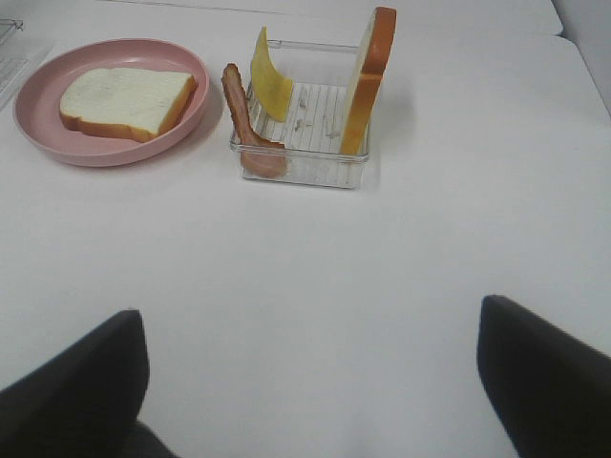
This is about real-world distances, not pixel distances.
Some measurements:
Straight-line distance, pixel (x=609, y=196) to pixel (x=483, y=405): 27 cm.
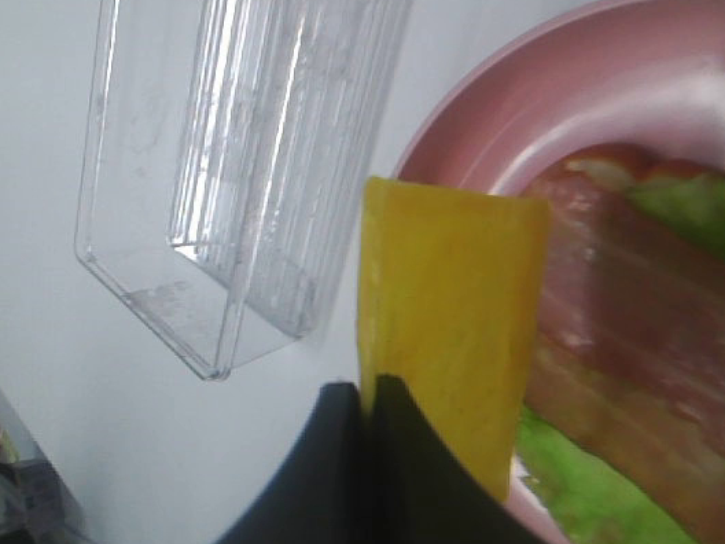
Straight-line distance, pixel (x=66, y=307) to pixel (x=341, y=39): 33 cm.
